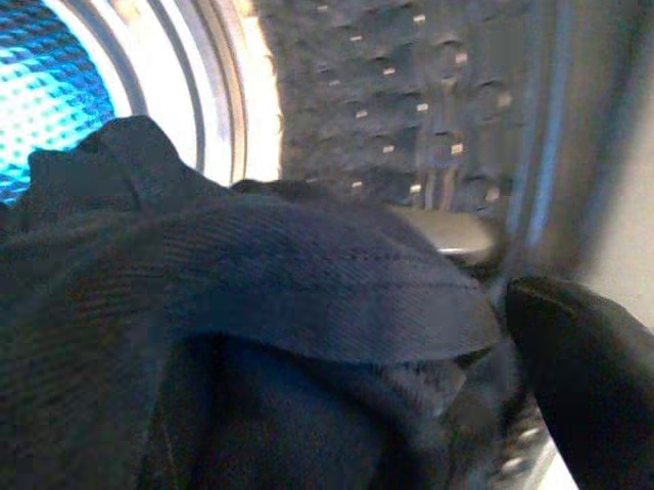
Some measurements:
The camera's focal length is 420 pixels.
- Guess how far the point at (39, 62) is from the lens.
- Roughly 39.2 cm.
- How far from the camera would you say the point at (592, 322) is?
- Roughly 7.0 cm.
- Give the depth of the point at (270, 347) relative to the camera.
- Roughly 6.2 cm.
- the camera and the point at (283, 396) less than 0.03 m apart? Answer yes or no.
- No.
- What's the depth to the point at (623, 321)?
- Roughly 7.0 cm.
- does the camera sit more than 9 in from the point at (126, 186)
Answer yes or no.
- No.
